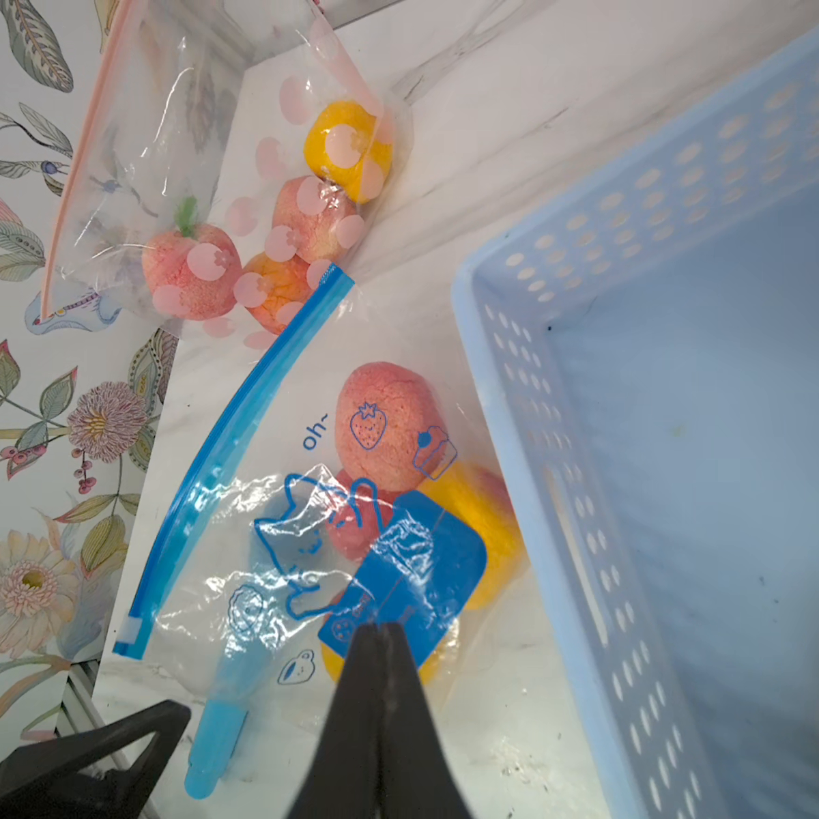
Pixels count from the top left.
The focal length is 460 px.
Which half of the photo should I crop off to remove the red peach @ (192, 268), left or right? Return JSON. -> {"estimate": "left"}
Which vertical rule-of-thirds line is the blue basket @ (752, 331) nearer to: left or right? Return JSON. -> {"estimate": "right"}
